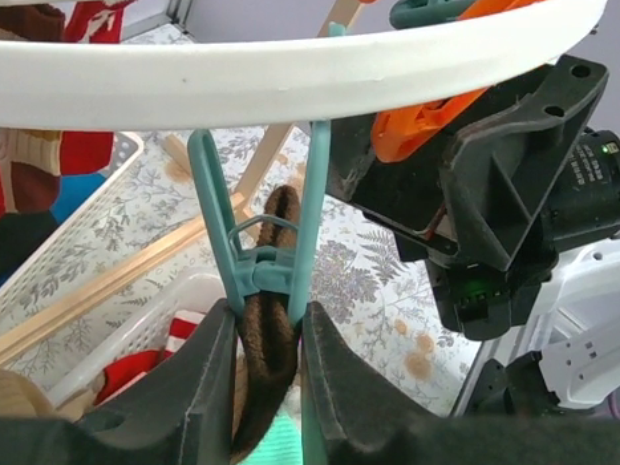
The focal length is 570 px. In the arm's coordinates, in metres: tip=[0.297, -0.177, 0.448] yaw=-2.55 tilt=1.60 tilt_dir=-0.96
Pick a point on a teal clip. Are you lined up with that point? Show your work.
Teal clip: at (264, 269)
Going straight down, the gripper lands at: (269, 307)
Gap right in the image ≈ -0.010 m
Gap up in the image ≈ -0.006 m, after correcting for the viewing angle (in raw pixels, the point is above the landing spot)
Image right, in the arm's axes = (cos(yaw), sin(yaw)) = (cos(-2.55), sin(-2.55)) = (-0.830, -0.558)
Image up, in the arm's axes = (-sin(yaw), cos(yaw)) = (0.558, -0.830)
Move = gap right * image right + gap up * image up = -0.010 * (-0.830, -0.558) + (-0.006) * (0.558, -0.830) = (0.005, 0.011) m
New position = tip + move = (0.297, -0.177) + (0.005, 0.011) = (0.302, -0.166) m
Distance to move = sqrt(0.005^2 + 0.011^2) = 0.012 m
Lined up (within 0.02 m)? 0.012 < 0.02, so yes
